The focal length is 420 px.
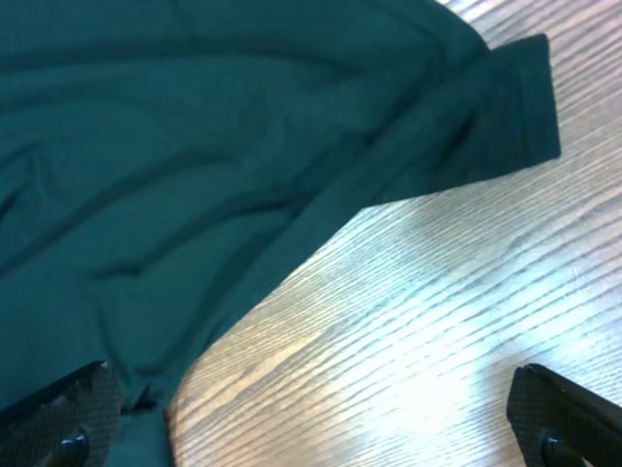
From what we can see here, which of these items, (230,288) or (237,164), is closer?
(237,164)

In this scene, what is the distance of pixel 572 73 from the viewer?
9.54 inches

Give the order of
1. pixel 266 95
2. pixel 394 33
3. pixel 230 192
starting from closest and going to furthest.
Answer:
pixel 394 33, pixel 266 95, pixel 230 192

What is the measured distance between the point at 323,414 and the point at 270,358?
66 millimetres

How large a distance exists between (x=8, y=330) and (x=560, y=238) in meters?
0.480

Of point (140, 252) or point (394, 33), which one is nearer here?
point (394, 33)

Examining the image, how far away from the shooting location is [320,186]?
11.49 inches

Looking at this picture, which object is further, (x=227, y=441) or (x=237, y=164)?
(x=227, y=441)

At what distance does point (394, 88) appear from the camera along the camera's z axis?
0.871 ft

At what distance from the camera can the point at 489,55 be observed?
247mm

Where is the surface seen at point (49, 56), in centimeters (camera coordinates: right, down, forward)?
(-19.7, -13.3, 31.4)

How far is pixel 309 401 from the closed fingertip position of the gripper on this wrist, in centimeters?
28.0

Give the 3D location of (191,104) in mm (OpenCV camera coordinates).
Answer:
(-85, -91, 297)

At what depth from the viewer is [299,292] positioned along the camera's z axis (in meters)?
0.326

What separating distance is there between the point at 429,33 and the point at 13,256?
387mm

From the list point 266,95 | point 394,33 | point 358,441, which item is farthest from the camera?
point 358,441

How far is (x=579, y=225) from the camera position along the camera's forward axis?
26.6cm

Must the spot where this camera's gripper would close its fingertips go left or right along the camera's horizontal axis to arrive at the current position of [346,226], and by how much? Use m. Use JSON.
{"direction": "right", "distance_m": 0.025}

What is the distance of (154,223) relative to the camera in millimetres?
327

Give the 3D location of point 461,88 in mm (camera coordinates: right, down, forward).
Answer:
(92, -88, 254)

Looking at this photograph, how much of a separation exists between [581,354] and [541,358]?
0.026 m

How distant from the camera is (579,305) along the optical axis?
28.0cm

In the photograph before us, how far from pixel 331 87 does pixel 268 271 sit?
140 mm

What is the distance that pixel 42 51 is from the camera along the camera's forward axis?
0.314 meters

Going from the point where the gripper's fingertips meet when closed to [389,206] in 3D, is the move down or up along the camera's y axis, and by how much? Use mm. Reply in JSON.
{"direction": "up", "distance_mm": 53}

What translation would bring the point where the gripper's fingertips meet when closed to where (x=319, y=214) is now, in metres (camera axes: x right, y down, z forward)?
(0.006, -0.048, 0.203)

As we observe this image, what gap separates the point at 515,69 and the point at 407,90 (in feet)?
0.205
